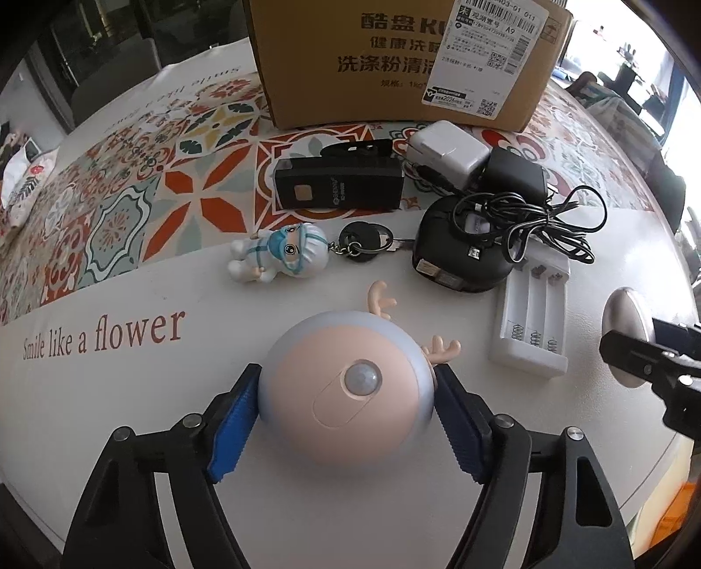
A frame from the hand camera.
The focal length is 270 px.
Estimate the distance between the camera and the spot at pixel (130,262). Answer in mm. Format: JSON
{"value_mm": 148}
Check whether the distance from the camera to the spot at pixel (526,388) exceeds 200 mm. Format: JSON
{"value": false}
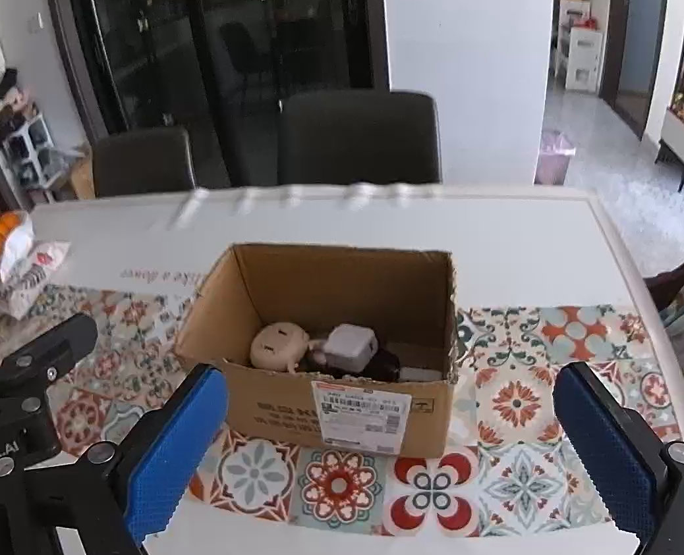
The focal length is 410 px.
Estimate the distance between the camera and the spot at pixel (159,139). Answer in mm. Format: JSON
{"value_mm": 860}
Check whether the distance from the camera to the spot at pixel (254,76) exceeds 700 mm. Format: JSON
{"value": true}
